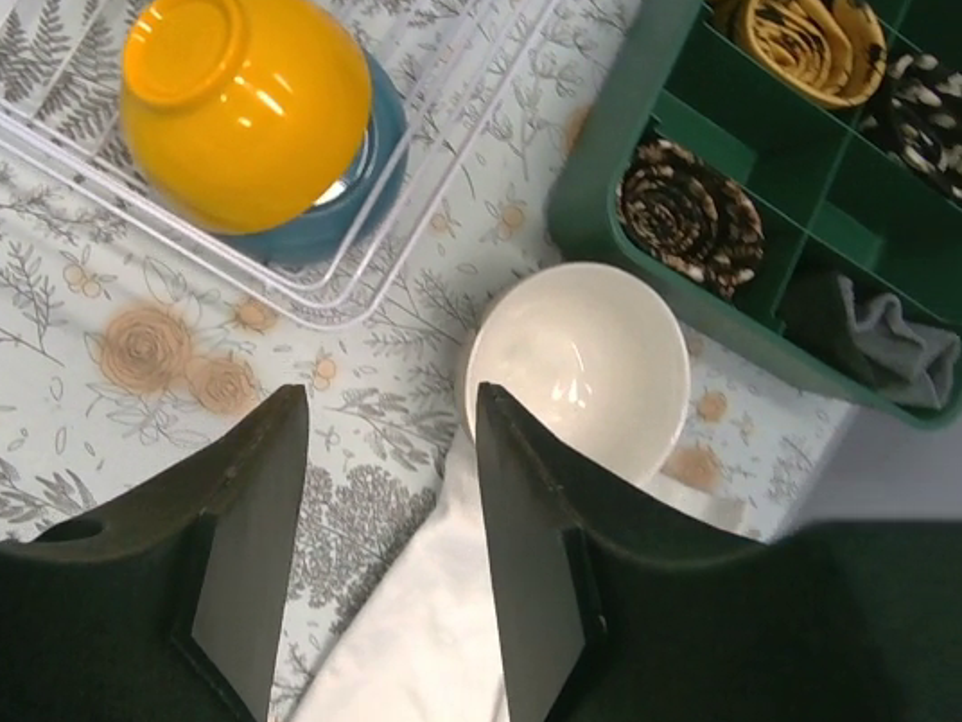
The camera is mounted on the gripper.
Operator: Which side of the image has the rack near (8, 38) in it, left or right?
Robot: left
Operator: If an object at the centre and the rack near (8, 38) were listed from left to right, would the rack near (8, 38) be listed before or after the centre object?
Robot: before
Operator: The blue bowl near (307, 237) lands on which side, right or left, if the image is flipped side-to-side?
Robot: right
